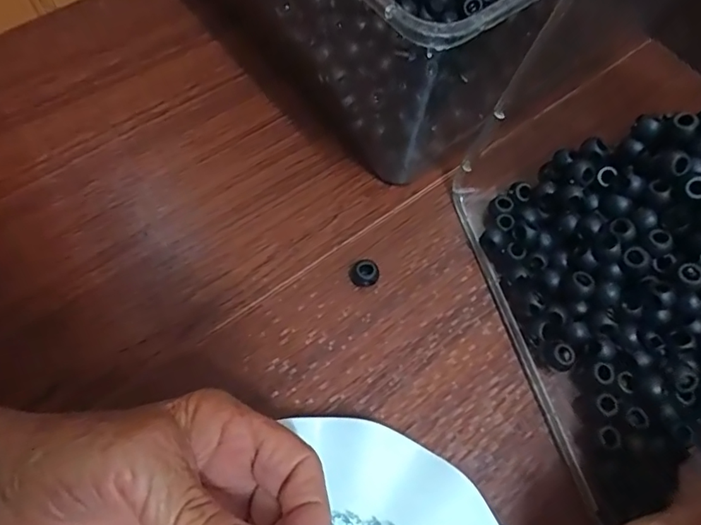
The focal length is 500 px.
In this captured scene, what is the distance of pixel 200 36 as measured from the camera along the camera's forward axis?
1.211ft

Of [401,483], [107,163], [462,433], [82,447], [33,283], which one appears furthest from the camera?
[107,163]

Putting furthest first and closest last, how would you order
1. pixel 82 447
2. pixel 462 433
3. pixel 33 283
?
1. pixel 33 283
2. pixel 462 433
3. pixel 82 447

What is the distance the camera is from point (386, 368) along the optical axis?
277 mm

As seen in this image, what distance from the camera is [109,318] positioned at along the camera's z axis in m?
0.284

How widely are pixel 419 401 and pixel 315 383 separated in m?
0.057

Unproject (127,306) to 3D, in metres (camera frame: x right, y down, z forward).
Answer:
(-0.128, 0.025, 0.288)

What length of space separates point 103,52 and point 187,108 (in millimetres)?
80

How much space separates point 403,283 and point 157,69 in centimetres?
23.5

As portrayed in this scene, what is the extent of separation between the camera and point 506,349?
0.285m

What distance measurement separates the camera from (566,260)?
0.288 meters

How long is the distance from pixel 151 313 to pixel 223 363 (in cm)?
5.2

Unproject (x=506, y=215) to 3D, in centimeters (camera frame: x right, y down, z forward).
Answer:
(9.3, -2.8, 29.9)

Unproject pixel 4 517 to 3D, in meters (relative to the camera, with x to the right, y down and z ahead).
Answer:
(-0.122, 0.090, 0.176)

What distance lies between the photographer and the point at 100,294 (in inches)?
11.46

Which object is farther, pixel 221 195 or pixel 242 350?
pixel 221 195

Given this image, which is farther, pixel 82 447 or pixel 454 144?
pixel 454 144

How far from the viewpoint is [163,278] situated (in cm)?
29.6

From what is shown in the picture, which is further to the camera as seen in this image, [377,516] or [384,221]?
[384,221]

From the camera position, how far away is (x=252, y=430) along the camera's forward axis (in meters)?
0.196

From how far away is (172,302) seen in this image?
0.949 feet

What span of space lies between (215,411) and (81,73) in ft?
0.924

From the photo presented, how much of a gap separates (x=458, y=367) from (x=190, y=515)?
16.2 cm
